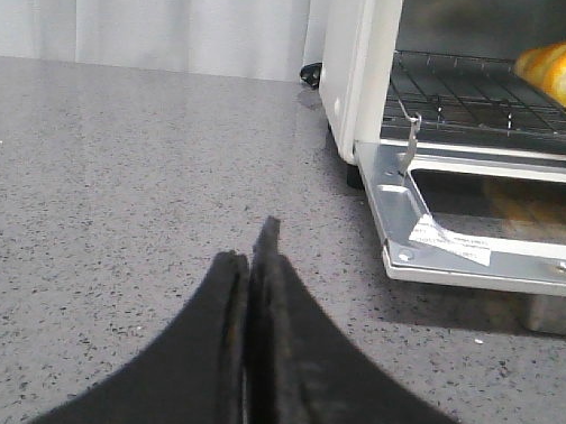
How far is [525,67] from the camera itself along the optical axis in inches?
17.49

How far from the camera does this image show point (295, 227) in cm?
36.4

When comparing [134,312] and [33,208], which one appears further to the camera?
[33,208]

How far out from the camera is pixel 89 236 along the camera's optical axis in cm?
32.6

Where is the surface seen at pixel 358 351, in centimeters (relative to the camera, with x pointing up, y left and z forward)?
(-2.0, -1.1, 8.2)

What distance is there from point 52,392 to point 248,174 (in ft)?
0.82

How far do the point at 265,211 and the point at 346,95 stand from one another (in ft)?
0.33

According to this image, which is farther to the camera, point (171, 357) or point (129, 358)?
point (129, 358)

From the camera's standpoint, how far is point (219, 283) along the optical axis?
0.346 feet

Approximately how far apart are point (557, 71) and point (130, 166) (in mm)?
322

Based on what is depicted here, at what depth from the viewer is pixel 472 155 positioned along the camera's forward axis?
1.308 ft

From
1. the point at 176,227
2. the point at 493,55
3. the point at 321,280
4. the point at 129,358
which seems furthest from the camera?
the point at 493,55

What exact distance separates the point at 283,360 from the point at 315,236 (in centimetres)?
27.7

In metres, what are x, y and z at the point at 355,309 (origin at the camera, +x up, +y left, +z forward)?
(-0.049, -0.037, 0.288)

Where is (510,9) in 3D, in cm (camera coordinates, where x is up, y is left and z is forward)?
(21.0, -23.5, 57.1)

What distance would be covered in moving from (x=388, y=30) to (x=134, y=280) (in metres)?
0.23

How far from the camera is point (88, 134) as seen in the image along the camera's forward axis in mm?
490

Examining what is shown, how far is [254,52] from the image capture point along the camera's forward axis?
740 mm

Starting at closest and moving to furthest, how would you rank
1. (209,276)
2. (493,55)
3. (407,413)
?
(407,413)
(209,276)
(493,55)

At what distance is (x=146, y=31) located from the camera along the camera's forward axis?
0.72 meters

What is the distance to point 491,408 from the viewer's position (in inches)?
9.31

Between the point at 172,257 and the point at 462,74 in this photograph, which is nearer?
the point at 172,257

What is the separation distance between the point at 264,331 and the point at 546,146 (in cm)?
39.2
